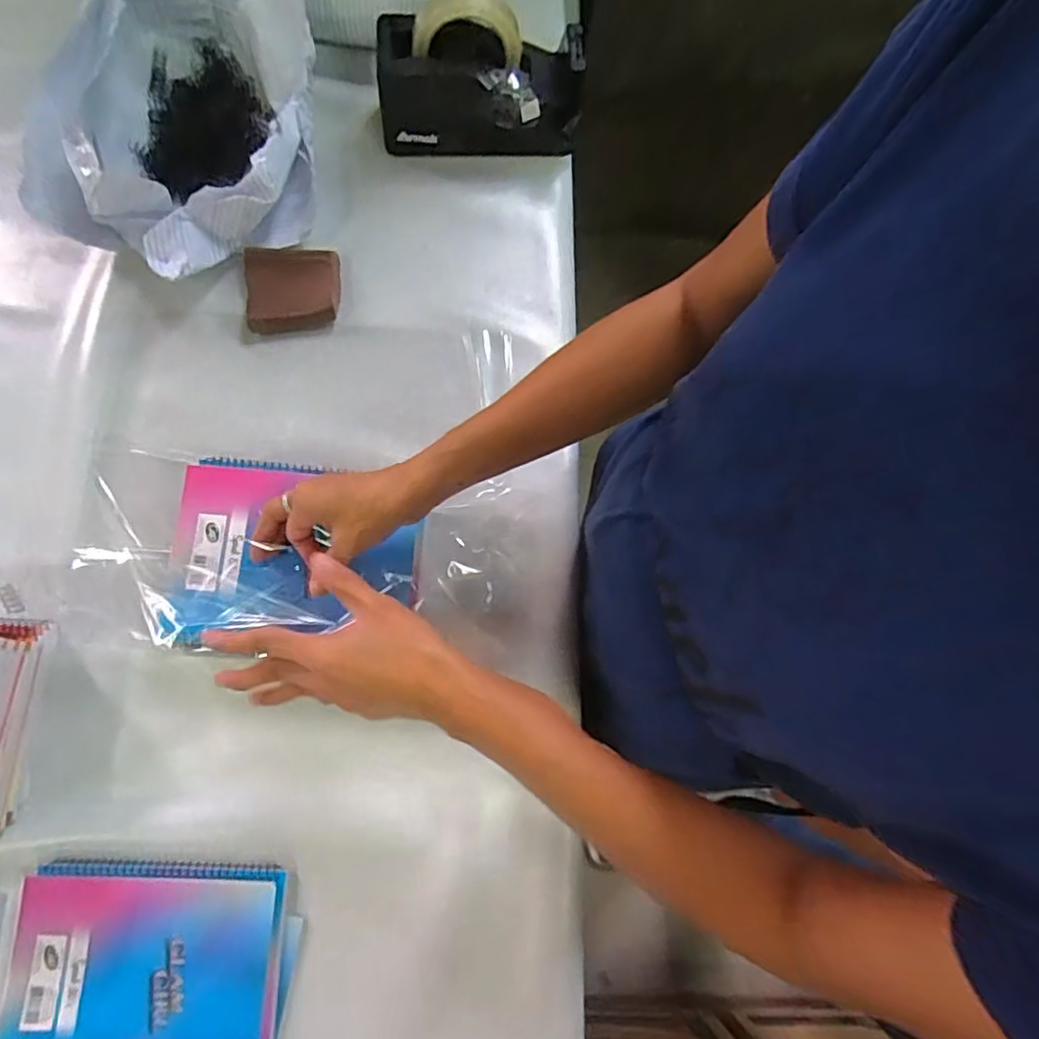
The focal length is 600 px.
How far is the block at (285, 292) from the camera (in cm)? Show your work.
Edge pixels: (245, 292), (341, 292)
True size ≈ 9.4 cm
Size in pixels = 341 - 245 = 96 px
Distance = focal length × true size / size in pixels = 600 × 9.4 / 96 = 58.8 cm
